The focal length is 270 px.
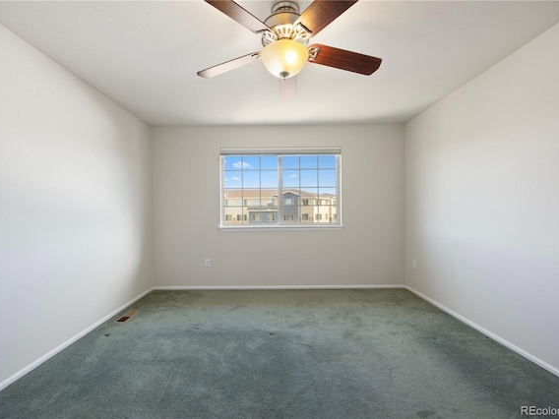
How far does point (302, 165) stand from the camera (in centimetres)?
404

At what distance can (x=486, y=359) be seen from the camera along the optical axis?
6.89ft

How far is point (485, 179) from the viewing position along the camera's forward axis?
2516 millimetres

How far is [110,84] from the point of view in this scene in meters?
2.54

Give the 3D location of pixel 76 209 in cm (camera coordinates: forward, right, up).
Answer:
(237, -182, 0)

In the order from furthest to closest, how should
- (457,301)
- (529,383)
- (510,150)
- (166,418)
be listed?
(457,301), (510,150), (529,383), (166,418)

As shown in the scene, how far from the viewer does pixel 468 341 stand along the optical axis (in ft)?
7.79

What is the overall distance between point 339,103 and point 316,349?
2534mm

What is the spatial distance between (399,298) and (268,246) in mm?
1828

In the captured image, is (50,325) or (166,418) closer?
(166,418)

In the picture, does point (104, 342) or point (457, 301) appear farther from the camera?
point (457, 301)

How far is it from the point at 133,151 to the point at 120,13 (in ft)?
6.61

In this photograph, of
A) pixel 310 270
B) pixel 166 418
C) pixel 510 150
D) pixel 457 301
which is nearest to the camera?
pixel 166 418

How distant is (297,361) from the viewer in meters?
2.06

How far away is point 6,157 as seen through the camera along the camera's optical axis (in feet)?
5.70

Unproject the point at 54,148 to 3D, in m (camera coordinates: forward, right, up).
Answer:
(2.13, -1.81, 0.50)

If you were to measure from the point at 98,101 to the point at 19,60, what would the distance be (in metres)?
0.88

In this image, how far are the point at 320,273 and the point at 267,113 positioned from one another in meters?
2.31

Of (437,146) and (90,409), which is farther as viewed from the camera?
(437,146)

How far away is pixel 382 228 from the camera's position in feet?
13.1

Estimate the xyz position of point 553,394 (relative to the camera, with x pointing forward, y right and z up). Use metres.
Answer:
(1.71, 1.66, -1.12)

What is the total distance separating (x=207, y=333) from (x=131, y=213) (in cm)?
181

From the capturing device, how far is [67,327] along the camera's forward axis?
224cm
